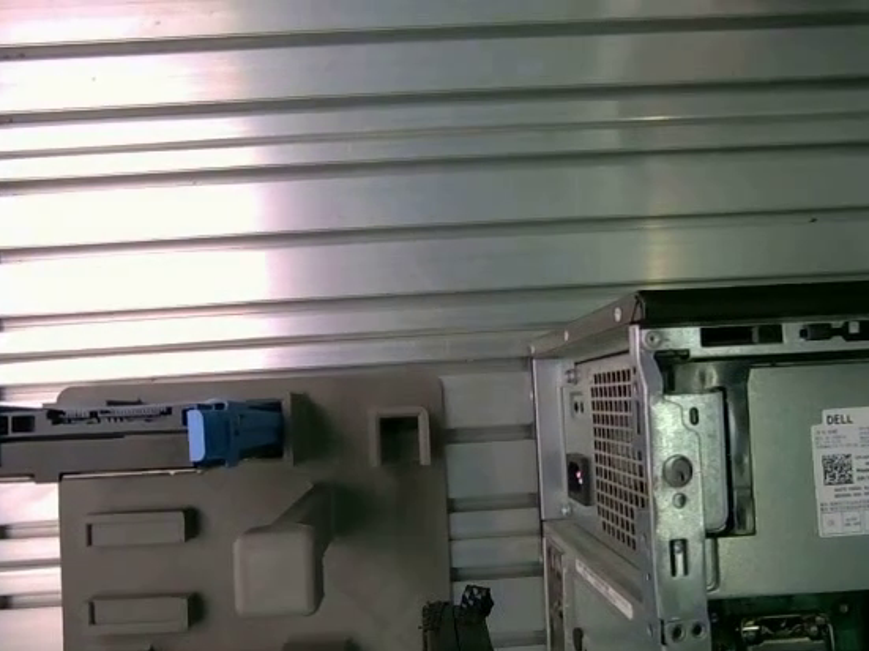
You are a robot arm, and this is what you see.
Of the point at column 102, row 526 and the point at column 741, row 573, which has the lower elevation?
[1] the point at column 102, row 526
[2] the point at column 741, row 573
1
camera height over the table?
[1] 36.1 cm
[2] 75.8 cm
1
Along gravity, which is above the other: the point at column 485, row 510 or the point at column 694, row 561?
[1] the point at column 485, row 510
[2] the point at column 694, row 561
2
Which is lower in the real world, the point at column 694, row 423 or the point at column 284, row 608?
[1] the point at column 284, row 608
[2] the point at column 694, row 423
1
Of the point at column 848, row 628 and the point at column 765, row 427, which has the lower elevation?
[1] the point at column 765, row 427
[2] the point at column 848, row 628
2
